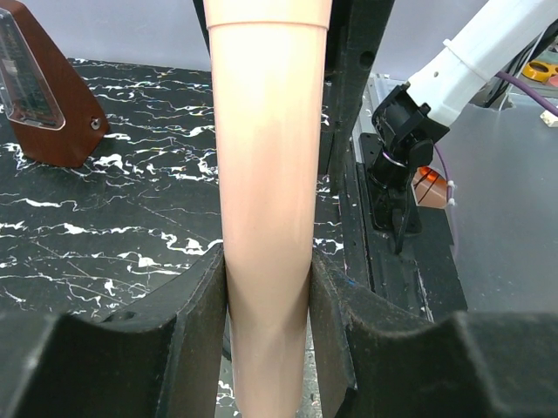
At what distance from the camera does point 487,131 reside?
0.649 m

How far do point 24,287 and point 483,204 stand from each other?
64.7 centimetres

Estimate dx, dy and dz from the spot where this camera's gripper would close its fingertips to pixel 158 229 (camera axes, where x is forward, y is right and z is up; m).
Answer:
(0.303, -0.150, -0.005)

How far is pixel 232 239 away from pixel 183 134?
0.487m

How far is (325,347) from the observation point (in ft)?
0.317

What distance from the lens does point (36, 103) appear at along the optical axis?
0.439 meters

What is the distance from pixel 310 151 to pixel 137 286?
14.25 inches

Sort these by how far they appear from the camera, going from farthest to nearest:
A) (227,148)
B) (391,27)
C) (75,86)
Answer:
(391,27) > (75,86) > (227,148)

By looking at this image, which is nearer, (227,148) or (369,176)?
(227,148)

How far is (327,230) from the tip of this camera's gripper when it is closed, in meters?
0.339

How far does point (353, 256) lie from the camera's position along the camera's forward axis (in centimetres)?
46.2

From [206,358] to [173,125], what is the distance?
0.535 metres

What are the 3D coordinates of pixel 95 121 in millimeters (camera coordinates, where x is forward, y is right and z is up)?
(514, -269, 137)

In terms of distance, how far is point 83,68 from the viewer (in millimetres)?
644

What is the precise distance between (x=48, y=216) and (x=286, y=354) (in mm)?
443

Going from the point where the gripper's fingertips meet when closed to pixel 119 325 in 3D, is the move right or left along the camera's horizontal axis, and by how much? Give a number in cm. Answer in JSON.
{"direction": "left", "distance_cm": 2.6}

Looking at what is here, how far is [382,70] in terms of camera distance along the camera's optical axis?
2.342 feet

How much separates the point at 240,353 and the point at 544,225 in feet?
1.920

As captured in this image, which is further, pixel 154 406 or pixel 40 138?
pixel 40 138

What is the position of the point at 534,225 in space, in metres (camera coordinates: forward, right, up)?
(0.522, 0.406, -0.020)

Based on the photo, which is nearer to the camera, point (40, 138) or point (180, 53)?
point (40, 138)

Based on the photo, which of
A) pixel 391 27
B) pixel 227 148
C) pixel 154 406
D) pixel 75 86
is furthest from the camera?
pixel 391 27

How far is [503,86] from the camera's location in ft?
2.189

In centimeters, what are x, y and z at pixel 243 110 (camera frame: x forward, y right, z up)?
(9.6, -0.8, 2.9)

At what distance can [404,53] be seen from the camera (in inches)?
26.77

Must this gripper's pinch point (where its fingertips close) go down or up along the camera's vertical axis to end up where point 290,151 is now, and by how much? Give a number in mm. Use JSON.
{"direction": "up", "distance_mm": 36}

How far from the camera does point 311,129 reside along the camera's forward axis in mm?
102
